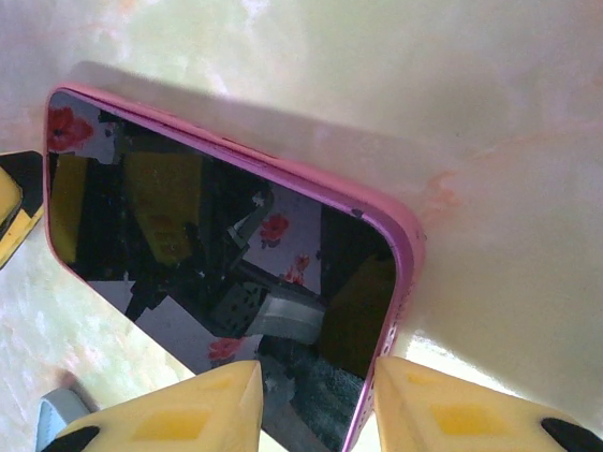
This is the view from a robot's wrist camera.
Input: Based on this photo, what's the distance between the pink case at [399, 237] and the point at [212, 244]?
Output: 2.1 inches
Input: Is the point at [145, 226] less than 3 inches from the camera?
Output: no
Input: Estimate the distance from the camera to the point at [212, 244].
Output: 4.6 inches
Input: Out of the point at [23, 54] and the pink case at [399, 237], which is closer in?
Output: the pink case at [399, 237]
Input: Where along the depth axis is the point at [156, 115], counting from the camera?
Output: 5.3 inches
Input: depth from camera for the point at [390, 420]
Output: 3.1 inches
